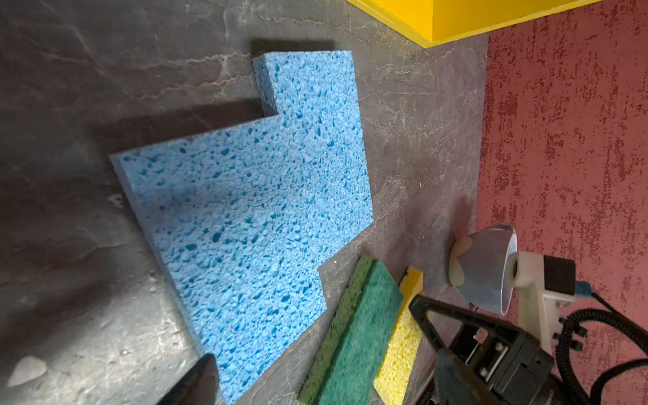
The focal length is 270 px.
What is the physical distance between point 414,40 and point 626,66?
1.368 ft

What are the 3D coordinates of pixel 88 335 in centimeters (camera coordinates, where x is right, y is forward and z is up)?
(-8.9, 10.4, -4.7)

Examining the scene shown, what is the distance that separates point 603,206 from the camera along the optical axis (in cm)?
46.5

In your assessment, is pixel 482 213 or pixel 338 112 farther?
pixel 482 213

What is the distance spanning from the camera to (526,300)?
24.4cm

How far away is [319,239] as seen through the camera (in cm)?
17.9

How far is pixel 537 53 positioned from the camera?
501mm

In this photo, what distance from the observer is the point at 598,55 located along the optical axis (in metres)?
0.451

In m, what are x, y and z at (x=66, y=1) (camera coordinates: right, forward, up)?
(-0.086, 0.094, 0.063)

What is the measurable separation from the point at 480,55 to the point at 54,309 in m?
0.581

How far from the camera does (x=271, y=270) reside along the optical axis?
0.493 feet

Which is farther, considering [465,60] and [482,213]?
[482,213]

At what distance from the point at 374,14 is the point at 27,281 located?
25.3 cm

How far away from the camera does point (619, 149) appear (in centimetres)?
44.6

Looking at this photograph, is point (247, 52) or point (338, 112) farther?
point (338, 112)

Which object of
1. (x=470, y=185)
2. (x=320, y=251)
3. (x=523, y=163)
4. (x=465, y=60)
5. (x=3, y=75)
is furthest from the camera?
(x=523, y=163)

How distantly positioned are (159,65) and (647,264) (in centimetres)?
69.1

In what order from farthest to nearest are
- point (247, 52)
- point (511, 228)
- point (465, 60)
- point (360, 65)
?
point (511, 228) > point (465, 60) > point (360, 65) > point (247, 52)

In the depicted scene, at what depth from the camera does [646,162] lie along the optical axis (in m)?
0.427

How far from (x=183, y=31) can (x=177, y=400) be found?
130 mm

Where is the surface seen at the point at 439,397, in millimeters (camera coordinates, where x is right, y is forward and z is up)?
(38, 89, -60)

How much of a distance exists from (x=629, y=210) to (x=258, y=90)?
615mm

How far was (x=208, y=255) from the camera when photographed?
123 mm
